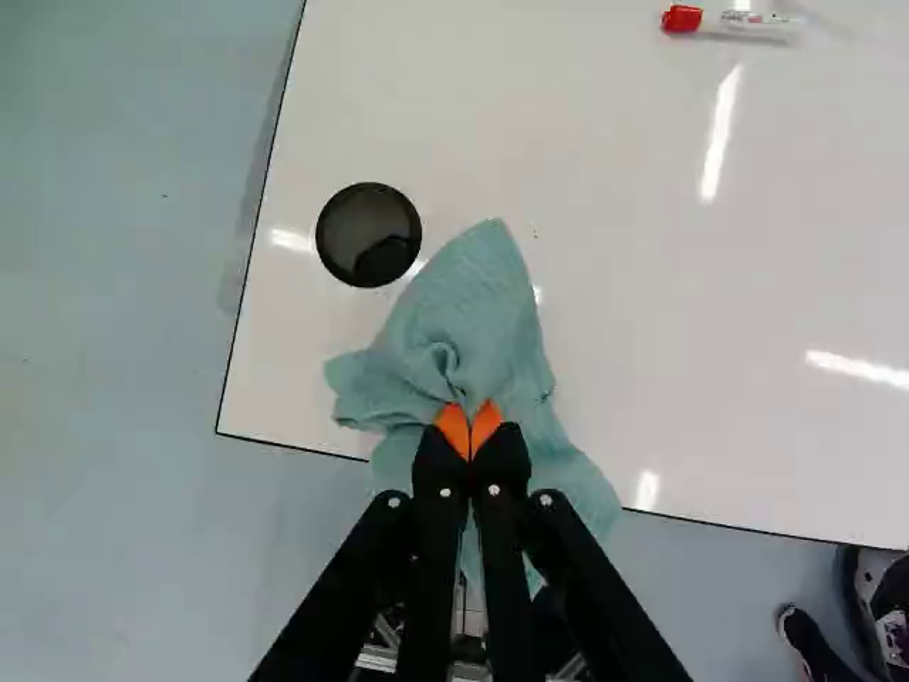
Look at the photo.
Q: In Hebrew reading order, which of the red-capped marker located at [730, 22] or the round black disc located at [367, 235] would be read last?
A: the round black disc
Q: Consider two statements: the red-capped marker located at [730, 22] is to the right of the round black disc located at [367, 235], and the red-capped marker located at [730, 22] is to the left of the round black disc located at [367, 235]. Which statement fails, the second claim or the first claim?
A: the second claim
